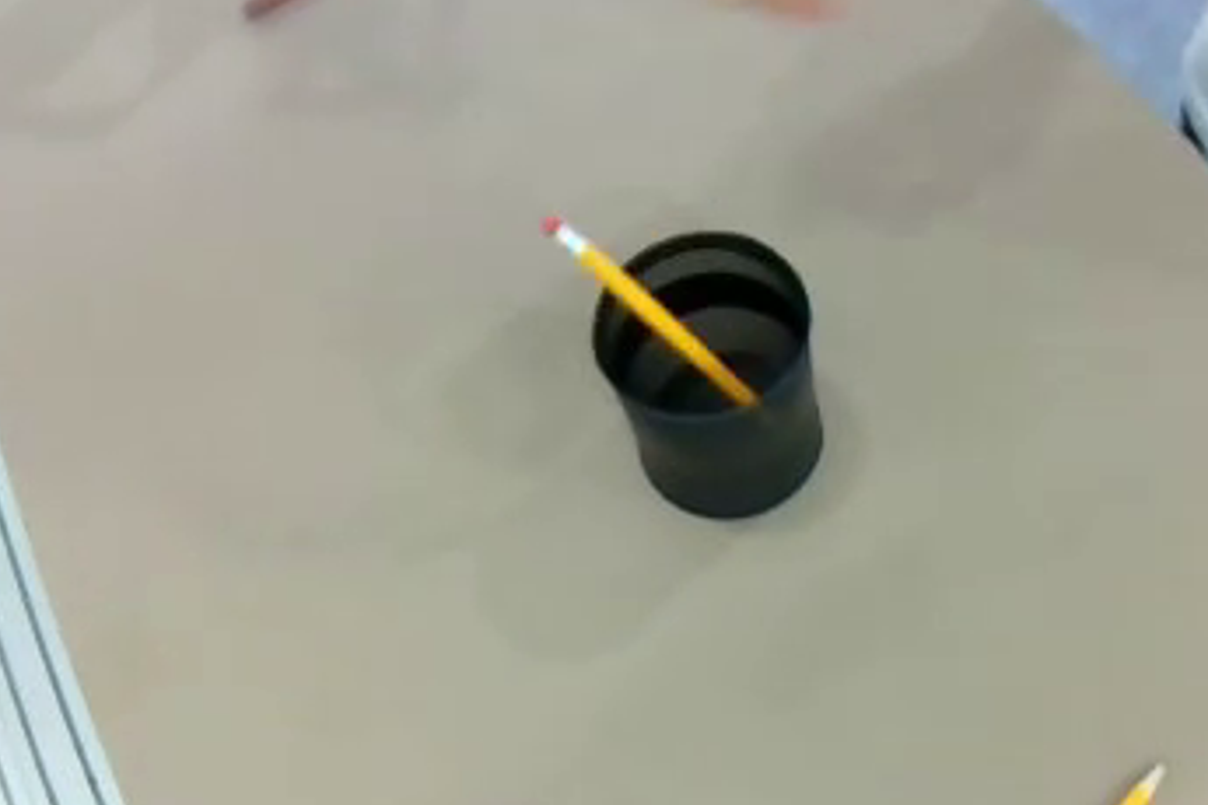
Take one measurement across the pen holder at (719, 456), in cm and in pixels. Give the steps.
Real size ≈ 11.8 cm
Edge pixels: (693, 237), (719, 515)
Apparent size = sqrt((719 - 693)^2 + (515 - 237)^2) = 279 px
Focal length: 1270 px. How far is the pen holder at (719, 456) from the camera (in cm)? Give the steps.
Distance from the camera = focal length * real size / apparent size = 1270 * 11.8 / 279 = 53.7 cm
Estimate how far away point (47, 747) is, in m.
0.695
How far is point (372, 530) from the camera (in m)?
0.567
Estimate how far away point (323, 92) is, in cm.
67.0
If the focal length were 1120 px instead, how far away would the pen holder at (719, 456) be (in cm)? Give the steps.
Distance from the camera = focal length * real size / apparent size = 1120 * 11.8 / 279 = 47.4 cm
